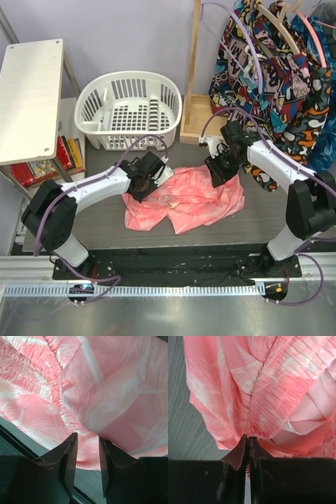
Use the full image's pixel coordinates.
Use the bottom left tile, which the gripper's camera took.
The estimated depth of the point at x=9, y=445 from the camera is 32 cm.
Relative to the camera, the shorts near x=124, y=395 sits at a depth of 11 cm.
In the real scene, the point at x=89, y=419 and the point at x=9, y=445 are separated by 28 cm, point to point.
